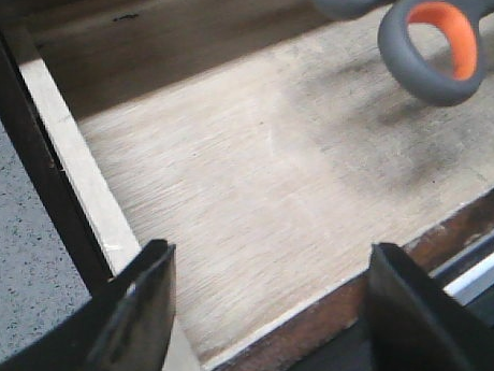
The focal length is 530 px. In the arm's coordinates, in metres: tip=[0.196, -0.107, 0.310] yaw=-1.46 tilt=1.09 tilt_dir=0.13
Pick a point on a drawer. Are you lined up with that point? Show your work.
Drawer: at (231, 125)
Spot straight below the gripper: (272, 312)
Error right in the image ≈ -0.021 m
Error up in the image ≈ 0.124 m
Image right, in the arm's axes = (cos(yaw), sin(yaw)) = (cos(-1.46), sin(-1.46)) = (0.111, -0.994)
Image up, in the arm's axes = (-sin(yaw), cos(yaw)) = (0.994, 0.111)
Move = error right · image right + error up · image up = -0.021 · (0.111, -0.994) + 0.124 · (0.994, 0.111) = (0.121, 0.035) m
Goal = tip + move = (0.196, -0.107) + (0.121, 0.035) = (0.317, -0.072) m
Distance to move = √(0.121² + 0.035²) = 0.126 m
Lined up (within 0.02 m)? 0.126 ≥ 0.02, so no
